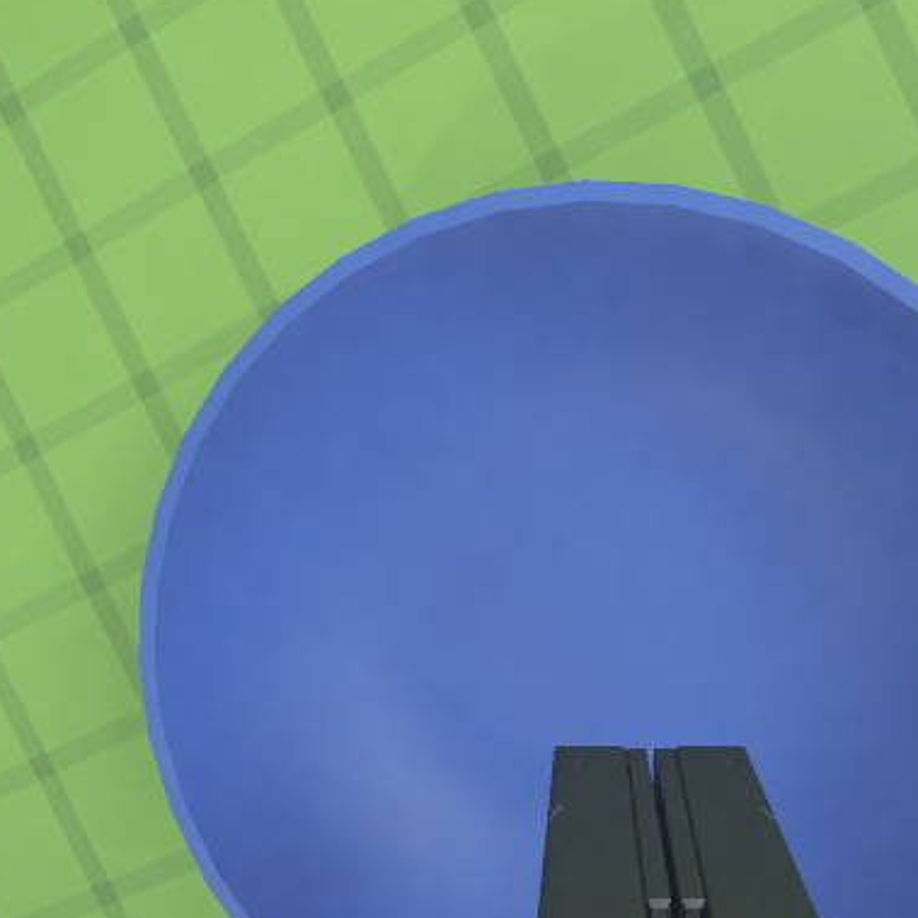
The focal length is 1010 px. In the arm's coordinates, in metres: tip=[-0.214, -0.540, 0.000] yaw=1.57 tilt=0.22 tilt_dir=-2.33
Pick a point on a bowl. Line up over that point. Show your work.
Bowl: at (630, 575)
Where the gripper would land: (678, 596)
Error right in the image ≈ -0.009 m
Error up in the image ≈ 0.004 m
Image right, in the arm's axes = (cos(yaw), sin(yaw)) = (cos(1.57), sin(1.57)) = (0.001, 1.000)
Image up, in the arm's axes = (-sin(yaw), cos(yaw)) = (-1.000, 0.001)
Move = error right × image right + error up × image up = -0.009 × (0.001, 1.000) + 0.004 × (-1.000, 0.001) = (-0.004, -0.009) m
New position = tip + move = (-0.214, -0.540) + (-0.004, -0.009) = (-0.218, -0.549) m
Length of the move = √((-0.004)² + (-0.009)²) = 0.010 m
Lined up before the move (within 0.02 m)? 0.010 < 0.02, so yes
